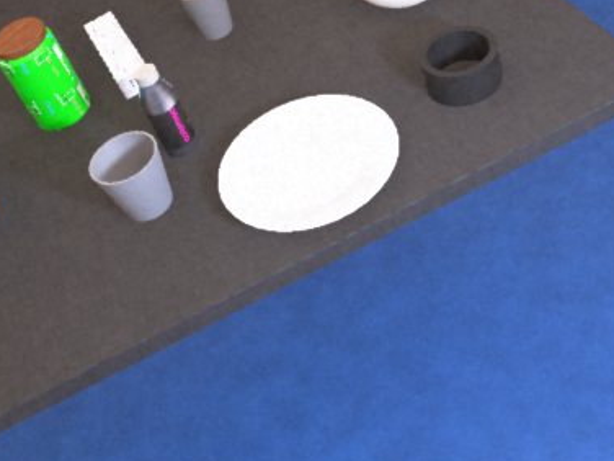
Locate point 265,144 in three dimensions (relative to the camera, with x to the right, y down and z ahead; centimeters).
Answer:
(-5.4, -11.0, 114.4)

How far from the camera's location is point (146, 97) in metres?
1.116

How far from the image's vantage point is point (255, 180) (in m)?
1.110

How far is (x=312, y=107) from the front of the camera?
115.5 centimetres

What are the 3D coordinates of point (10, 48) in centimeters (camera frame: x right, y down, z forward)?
(-40.7, -25.0, 119.9)

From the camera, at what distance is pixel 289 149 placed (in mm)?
1131

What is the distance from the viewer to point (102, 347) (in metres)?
1.011

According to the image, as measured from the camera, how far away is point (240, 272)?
1.027 meters

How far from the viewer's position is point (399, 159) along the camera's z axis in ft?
3.522

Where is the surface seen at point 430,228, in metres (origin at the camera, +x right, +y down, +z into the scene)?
(0.260, -0.007, 1.938)

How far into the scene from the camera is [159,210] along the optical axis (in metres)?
1.118

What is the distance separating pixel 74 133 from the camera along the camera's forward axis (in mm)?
1289
